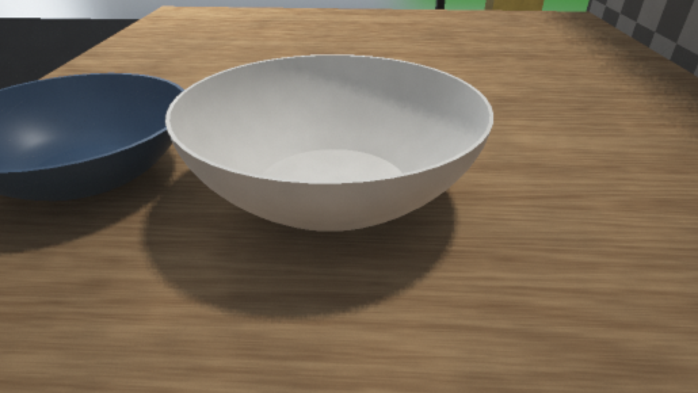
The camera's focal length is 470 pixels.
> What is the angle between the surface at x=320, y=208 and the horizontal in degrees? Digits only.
66
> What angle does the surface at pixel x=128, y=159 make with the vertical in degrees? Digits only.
29
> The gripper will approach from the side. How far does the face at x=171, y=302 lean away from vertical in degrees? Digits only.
90
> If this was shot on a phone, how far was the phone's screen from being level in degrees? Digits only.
57
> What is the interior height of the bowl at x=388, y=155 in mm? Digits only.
63
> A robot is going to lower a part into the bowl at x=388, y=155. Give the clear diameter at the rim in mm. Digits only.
203
